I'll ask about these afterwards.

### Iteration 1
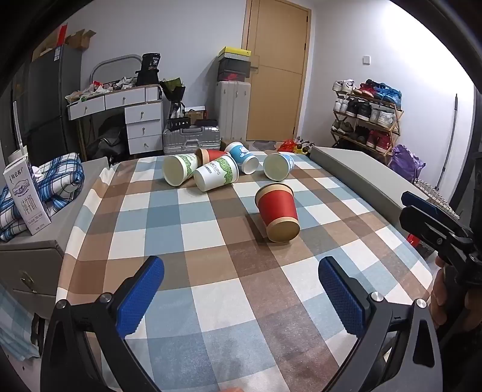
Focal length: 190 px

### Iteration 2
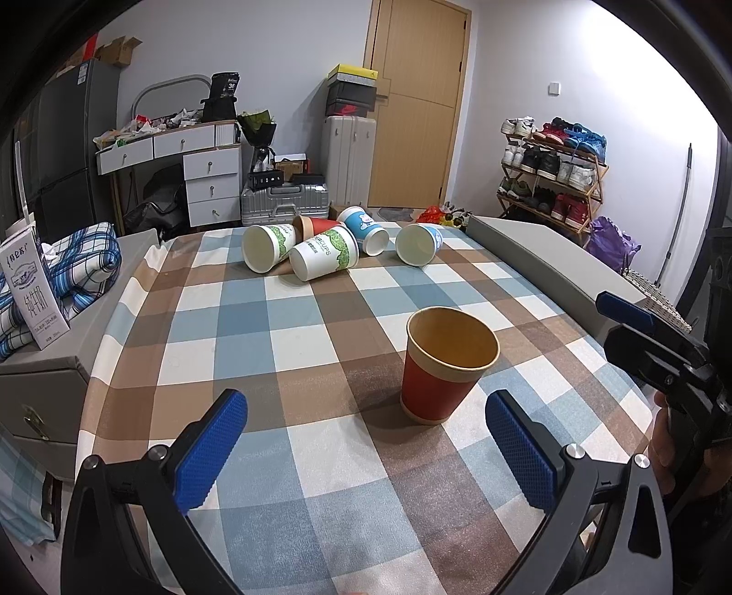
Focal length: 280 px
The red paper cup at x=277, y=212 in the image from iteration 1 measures 0.058 m across.
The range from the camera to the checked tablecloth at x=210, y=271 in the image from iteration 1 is 0.235 m.
